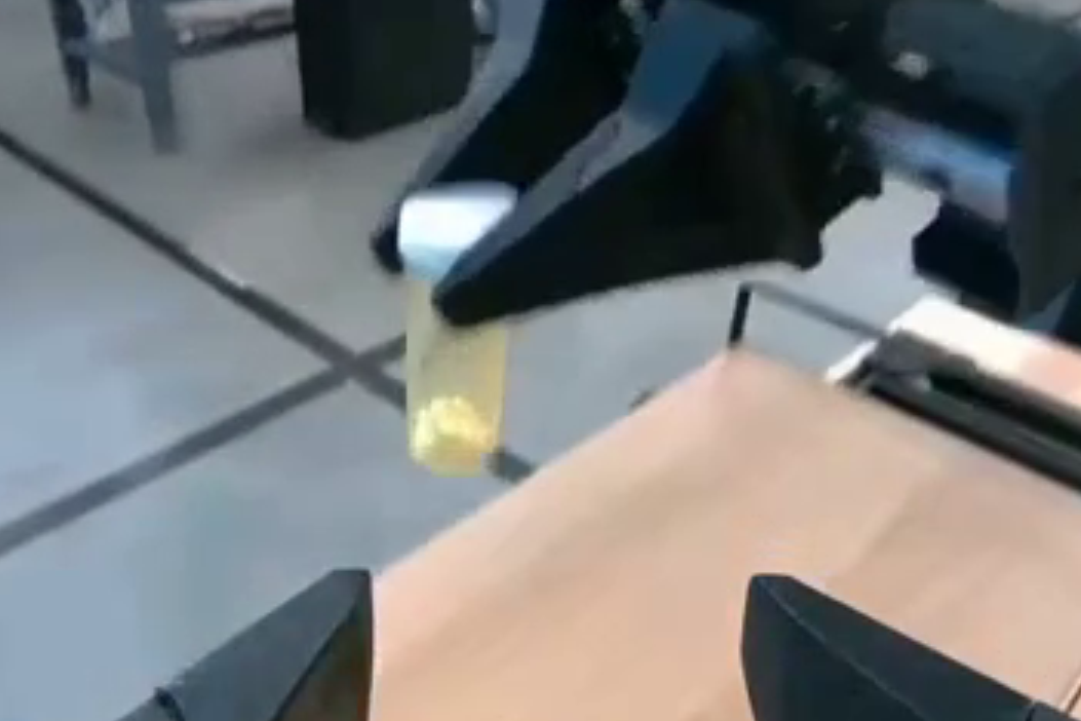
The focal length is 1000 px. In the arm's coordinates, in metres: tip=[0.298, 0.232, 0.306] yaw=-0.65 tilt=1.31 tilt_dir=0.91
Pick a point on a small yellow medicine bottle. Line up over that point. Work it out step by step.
Small yellow medicine bottle: pixel (457, 389)
Going straight down, the gripper lands: below the image
Error right in the image ≈ -0.017 m
Error up in the image ≈ 0.113 m
Image right, in the arm's axes = (cos(yaw), sin(yaw)) = (cos(-0.65), sin(-0.65)) = (0.796, -0.605)
Image up, in the arm's axes = (-sin(yaw), cos(yaw)) = (0.605, 0.796)
Move = error right · image right + error up · image up = -0.017 · (0.796, -0.605) + 0.113 · (0.605, 0.796) = (0.055, 0.100) m
Target = tip + move = (0.298, 0.232) + (0.055, 0.100) = (0.353, 0.332) m
Length of the move = √(0.055² + 0.100²) = 0.114 m
Lined up before the move (within 0.02 m)? 0.114 ≥ 0.02, so no
